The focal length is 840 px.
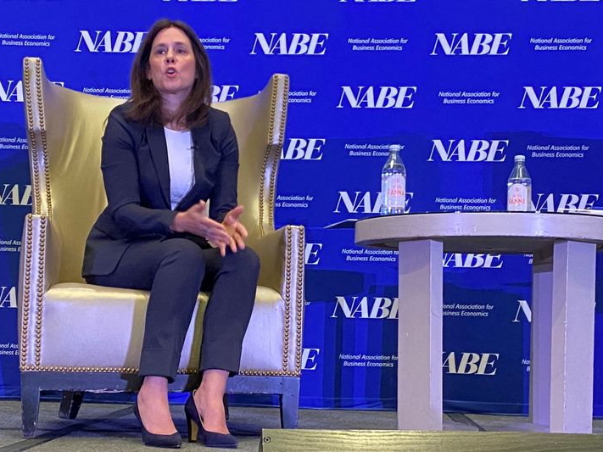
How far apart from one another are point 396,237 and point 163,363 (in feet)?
2.17

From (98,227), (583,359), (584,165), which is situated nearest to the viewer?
(583,359)

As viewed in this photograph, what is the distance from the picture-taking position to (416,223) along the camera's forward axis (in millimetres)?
2087

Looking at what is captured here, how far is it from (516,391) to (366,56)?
56.4 inches

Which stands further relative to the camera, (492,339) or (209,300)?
(492,339)

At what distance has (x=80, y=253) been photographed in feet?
8.86

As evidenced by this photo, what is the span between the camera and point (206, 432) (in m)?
2.12

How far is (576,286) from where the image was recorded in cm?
206

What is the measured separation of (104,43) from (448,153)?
1437 mm

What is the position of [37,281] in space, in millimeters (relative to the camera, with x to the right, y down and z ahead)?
(-706, 148, 2254)

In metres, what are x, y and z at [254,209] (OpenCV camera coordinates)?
(-0.16, -0.05, 2.84)

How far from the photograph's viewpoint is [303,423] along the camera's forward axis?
280 centimetres

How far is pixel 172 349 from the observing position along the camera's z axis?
208 cm

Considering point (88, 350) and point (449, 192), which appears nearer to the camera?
point (88, 350)

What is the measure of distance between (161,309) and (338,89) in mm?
1533

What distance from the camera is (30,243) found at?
226cm

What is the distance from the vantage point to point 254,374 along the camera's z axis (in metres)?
2.36

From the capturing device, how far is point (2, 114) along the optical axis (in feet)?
11.0

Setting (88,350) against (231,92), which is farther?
(231,92)

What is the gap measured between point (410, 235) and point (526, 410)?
144 centimetres

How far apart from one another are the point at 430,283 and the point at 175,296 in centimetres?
64

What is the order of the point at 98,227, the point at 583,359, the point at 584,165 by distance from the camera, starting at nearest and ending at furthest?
the point at 583,359
the point at 98,227
the point at 584,165

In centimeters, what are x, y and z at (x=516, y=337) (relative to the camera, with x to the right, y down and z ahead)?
(84, 43, 326)
